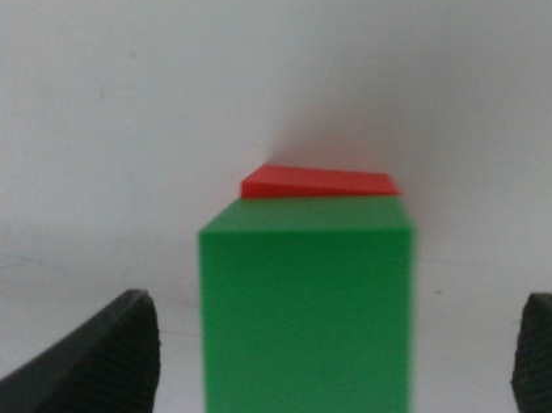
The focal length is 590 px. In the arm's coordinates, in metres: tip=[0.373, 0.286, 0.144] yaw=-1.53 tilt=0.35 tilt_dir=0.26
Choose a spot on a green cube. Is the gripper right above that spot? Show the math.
Green cube: pixel (306, 257)
Going straight down, the gripper lands at: (334, 320)
Error right in the picture ≈ -0.006 m
Error up in the picture ≈ 0.014 m
Picture right, in the arm's axes = (cos(yaw), sin(yaw)) = (cos(-1.53), sin(-1.53)) = (0.041, -0.999)
Picture up, in the arm's axes = (-sin(yaw), cos(yaw)) = (0.999, 0.041)
Move = error right × picture right + error up × picture up = -0.006 × (0.041, -0.999) + 0.014 × (0.999, 0.041) = (0.014, 0.007) m
Goal = tip + move = (0.373, 0.286) + (0.014, 0.007) = (0.387, 0.293) m
Length of the move = √(0.014² + 0.007²) = 0.016 m
Lined up (within 0.02 m)? 0.016 < 0.02, so yes
